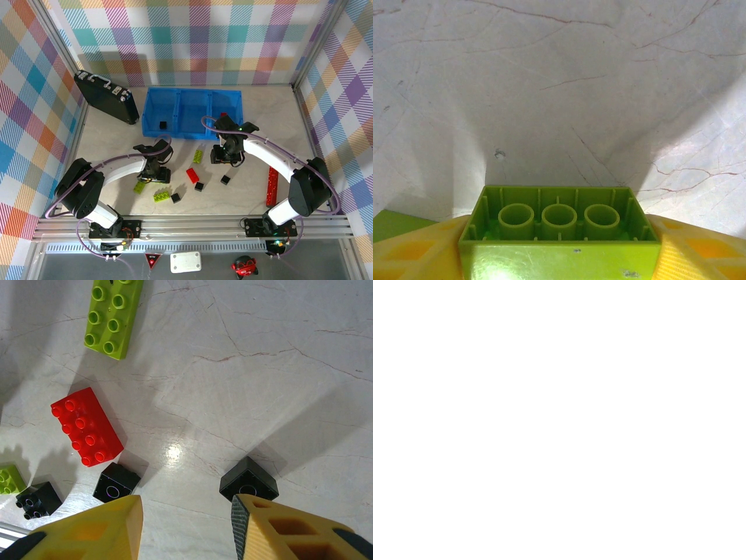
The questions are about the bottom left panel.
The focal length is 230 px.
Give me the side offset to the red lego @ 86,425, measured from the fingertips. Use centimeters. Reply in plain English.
That's 8.2 cm left.
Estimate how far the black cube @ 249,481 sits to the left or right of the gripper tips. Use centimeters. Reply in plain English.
I'd say 4.7 cm right.
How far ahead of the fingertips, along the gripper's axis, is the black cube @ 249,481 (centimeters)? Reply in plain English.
Estimated 6.5 cm.
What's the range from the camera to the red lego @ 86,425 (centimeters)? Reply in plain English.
I'd say 18.7 cm.
